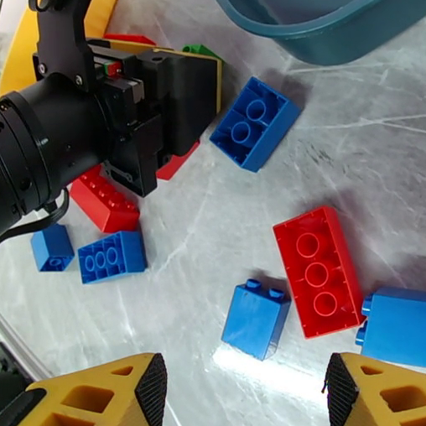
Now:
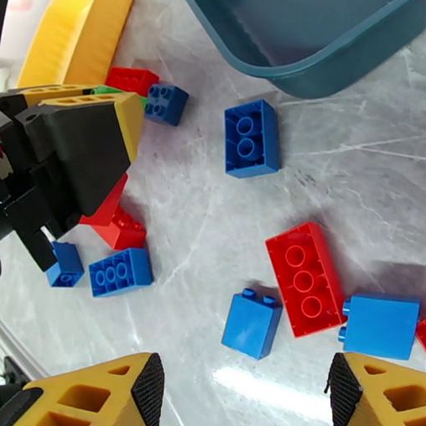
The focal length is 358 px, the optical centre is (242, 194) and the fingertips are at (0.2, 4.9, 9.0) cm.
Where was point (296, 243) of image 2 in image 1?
[309, 230]
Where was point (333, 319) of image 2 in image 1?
[350, 318]
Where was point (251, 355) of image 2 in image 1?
[254, 354]
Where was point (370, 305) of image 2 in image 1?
[393, 305]
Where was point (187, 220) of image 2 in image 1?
[184, 200]
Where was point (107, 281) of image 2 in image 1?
[97, 267]
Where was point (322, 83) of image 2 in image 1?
[337, 48]
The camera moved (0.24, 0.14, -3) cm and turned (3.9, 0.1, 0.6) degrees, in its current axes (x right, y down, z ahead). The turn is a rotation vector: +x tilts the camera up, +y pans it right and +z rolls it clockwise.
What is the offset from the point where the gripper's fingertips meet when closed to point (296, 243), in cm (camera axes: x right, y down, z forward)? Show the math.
In image 1: (309, 230)
Lens distortion: small
Corrected for the turn = (309, 230) rotated by (-3.9, -0.1, -0.6) degrees = (309, 254)
Shift in x = 309 - 296 = 13 px
Pixels from centre = 309 - 242 = 67 px
Depth = (focal length * move right - pixels from centre * move ahead) / shift = (358 * 0.24 - 67 * (-3)) / 13 = (85.92 - (-201)) / 13 = 286.92 / 13 = 22.1 cm
Right of the camera = (x - centre x) * depth / focal length = (296 - 242) * 22.1 / 358 = 3.3 cm
Down from the camera = (y - centre y) * depth / focal length = (243 - 194) * 22.1 / 358 = 3.0 cm
Offset = (right, down, depth) - fingertips = (3.3, 3.0, 22.1) - (0.2, 4.9, 9.0) = (3.1, -1.9, 13.1) cm
Between the fingers? no
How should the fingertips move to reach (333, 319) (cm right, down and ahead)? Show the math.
In image 1: (350, 318)
Lens distortion: small
Corrected for the turn = (350, 318) rotated by (-3.9, -0.1, -0.6) degrees = (354, 345)
Shift in y = 345 - 319 = 26 px
Pixels from centre = 345 - 194 = 151 px
Depth = (focal length * move down - pixels from centre * move ahead) / shift = (358 * 0.14 - 151 * (-3)) / 26 = (50.12 - (-453)) / 26 = 503.12 / 26 = 19.4 cm
Right of the camera ~ 5.3 cm
Down from the camera ~ 7.2 cm
Offset = (right, down, depth) - fingertips = (5.3, 7.2, 19.4) - (0.2, 4.9, 9.0) = (5.1, 2.3, 10.4) cm
Between the fingers? no
